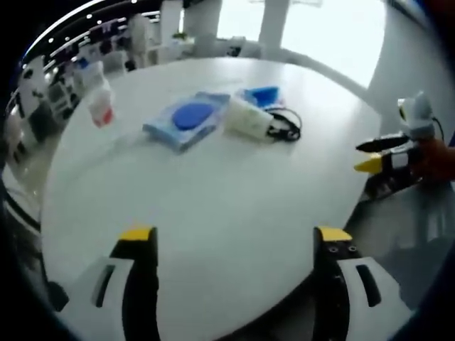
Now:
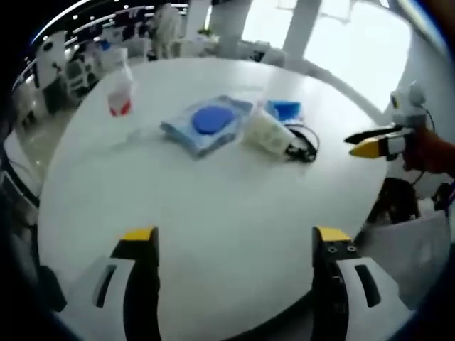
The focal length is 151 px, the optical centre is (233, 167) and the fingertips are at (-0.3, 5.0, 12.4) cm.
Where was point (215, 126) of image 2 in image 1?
[195, 120]
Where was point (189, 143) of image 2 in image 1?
[172, 140]
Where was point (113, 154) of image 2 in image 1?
[103, 163]
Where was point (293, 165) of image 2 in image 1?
[277, 146]
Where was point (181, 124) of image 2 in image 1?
[162, 124]
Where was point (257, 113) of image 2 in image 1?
[235, 102]
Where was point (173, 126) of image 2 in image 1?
[154, 127]
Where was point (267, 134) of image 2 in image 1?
[246, 120]
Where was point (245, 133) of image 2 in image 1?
[225, 123]
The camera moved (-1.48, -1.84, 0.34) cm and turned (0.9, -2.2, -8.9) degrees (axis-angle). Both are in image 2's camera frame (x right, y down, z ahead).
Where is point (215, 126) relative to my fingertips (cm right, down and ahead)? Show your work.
Match in image 1: (195, 120)
Lens distortion: small
Without the rotation = (195, 120) rotated by (-0.9, 2.2, 8.9) degrees = (209, 118)
Shift in y = 118 − 126 = -8 px, too small to triangulate
Estimated depth ≈ 29.2 cm
Right of the camera ≈ -3.7 cm
Down from the camera ≈ -8.2 cm
Offset = (right, down, depth) − fingertips = (-3.7, -8.2, 29.2) − (-0.3, 5.0, 12.4) = (-3.4, -13.2, 16.8) cm
Is that point where the fingertips would close? no
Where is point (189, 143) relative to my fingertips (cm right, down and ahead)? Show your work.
Match in image 1: (172, 140)
Lens distortion: small
Without the rotation = (172, 140) rotated by (-0.9, 2.2, 8.9) degrees = (183, 134)
Shift in y = 134 − 143 = -9 px, too small to triangulate
Estimated depth ≈ 24.9 cm
Right of the camera ≈ -7.5 cm
Down from the camera ≈ -4.0 cm
Offset = (right, down, depth) − fingertips = (-7.5, -4.0, 24.9) − (-0.3, 5.0, 12.4) = (-7.2, -9.0, 12.5) cm
Is that point where the fingertips would close? no
